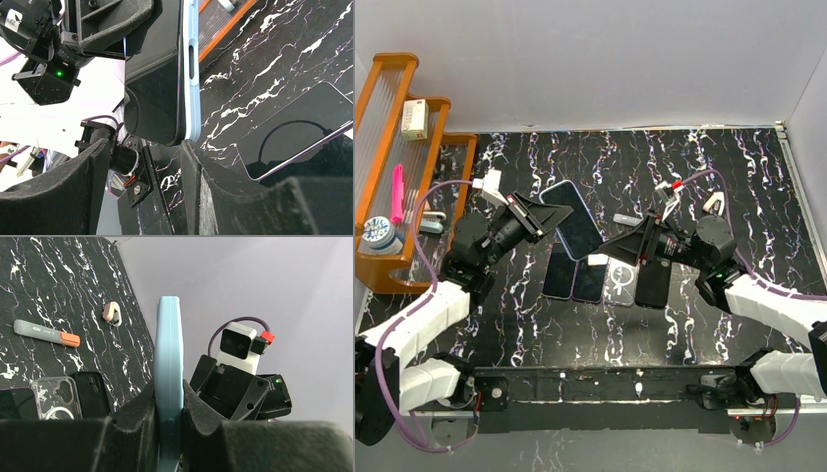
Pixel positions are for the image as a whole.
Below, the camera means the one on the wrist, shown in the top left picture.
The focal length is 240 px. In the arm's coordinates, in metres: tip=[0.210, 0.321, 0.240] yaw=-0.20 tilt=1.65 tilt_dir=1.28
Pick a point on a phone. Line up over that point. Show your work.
Phone: at (154, 79)
Spot straight below the gripper: (305, 233)
Gap right in the picture ≈ 0.021 m, after correcting for the viewing angle (in raw pixels, the point is left of the landing spot)
Gap up in the picture ≈ 0.037 m
Picture right, in the arm's axes = (cos(yaw), sin(yaw)) = (cos(-0.20), sin(-0.20)) = (0.980, -0.199)
Picture up, in the arm's axes = (-sin(yaw), cos(yaw)) = (0.199, 0.980)
Move = gap right × picture right + gap up × picture up = 0.021 × (0.980, -0.199) + 0.037 × (0.199, 0.980) = (0.028, 0.032) m
Target = tip + move = (0.210, 0.321) + (0.028, 0.032) = (0.238, 0.353) m
Length of the move = √(0.028² + 0.032²) = 0.043 m
Lined up already (within 0.02 m)? 0.043 ≥ 0.02, so no
